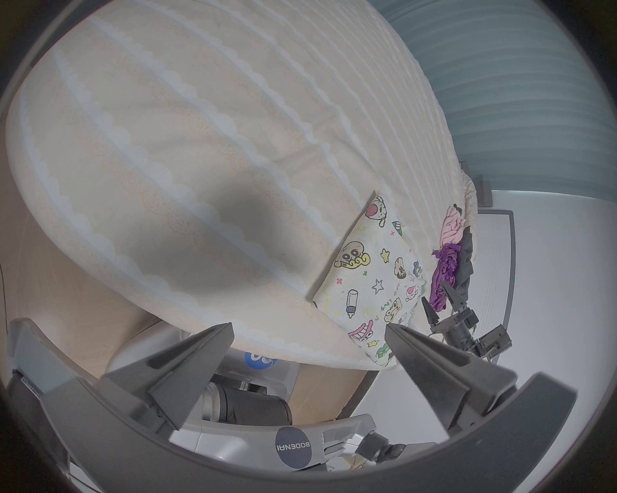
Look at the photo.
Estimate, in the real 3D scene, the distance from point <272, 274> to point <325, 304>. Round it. 7 cm
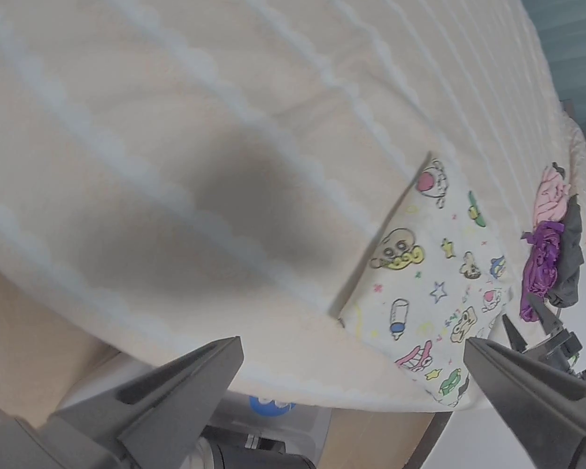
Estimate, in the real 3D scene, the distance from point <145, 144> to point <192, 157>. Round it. 3 cm
